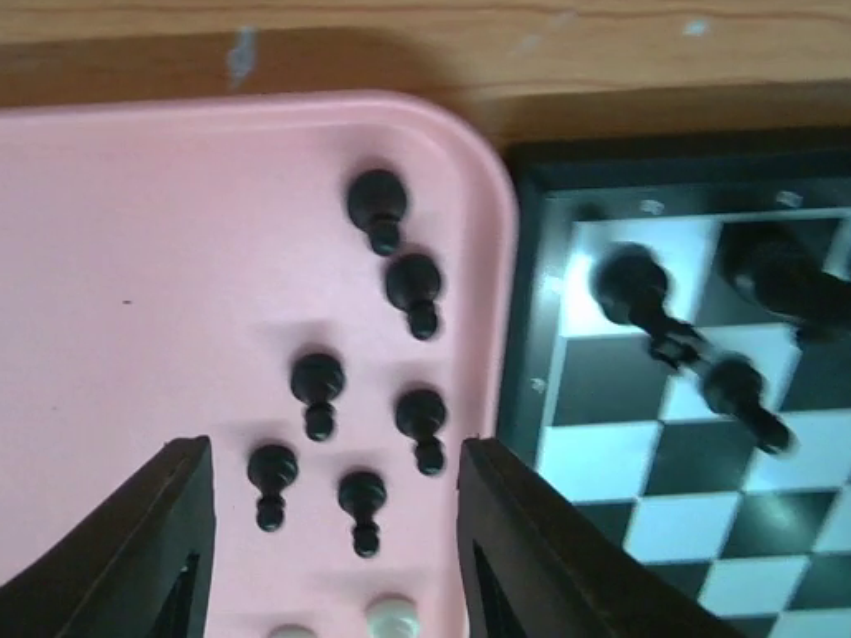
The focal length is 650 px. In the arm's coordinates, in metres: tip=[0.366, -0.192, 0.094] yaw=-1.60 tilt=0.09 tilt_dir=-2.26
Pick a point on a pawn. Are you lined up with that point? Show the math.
Pawn: pixel (271, 463)
Going straight down, the gripper lands at: (318, 241)
Gap right in the image ~ -0.016 m
Gap up in the image ~ -0.072 m
Image right, in the arm's axes = (cos(yaw), sin(yaw)) = (cos(-1.60), sin(-1.60)) = (-0.029, -1.000)
Image up, in the arm's axes = (-sin(yaw), cos(yaw)) = (1.000, -0.029)
Move = gap right * image right + gap up * image up = -0.016 * (-0.029, -1.000) + (-0.072) * (1.000, -0.029) = (-0.072, 0.018) m
Target = tip + move = (0.366, -0.192) + (-0.072, 0.018) = (0.294, -0.174) m
Length of the move = sqrt((-0.072)**2 + 0.018**2) = 0.074 m
Lined up (within 0.02 m)? 0.074 >= 0.02, so no
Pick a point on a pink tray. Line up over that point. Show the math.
Pink tray: pixel (55, 291)
Going straight down, the gripper lands at: (318, 241)
Gap right in the image ~ -0.069 m
Gap up in the image ~ -0.013 m
Image right, in the arm's axes = (cos(yaw), sin(yaw)) = (cos(-1.60), sin(-1.60)) = (-0.029, -1.000)
Image up, in the arm's axes = (-sin(yaw), cos(yaw)) = (1.000, -0.029)
Move = gap right * image right + gap up * image up = -0.069 * (-0.029, -1.000) + (-0.013) * (1.000, -0.029) = (-0.011, 0.069) m
Target = tip + move = (0.366, -0.192) + (-0.011, 0.069) = (0.355, -0.123) m
Length of the move = sqrt((-0.011)**2 + 0.069**2) = 0.070 m
Lined up to begin with (within 0.02 m)? 0.070 >= 0.02, so no
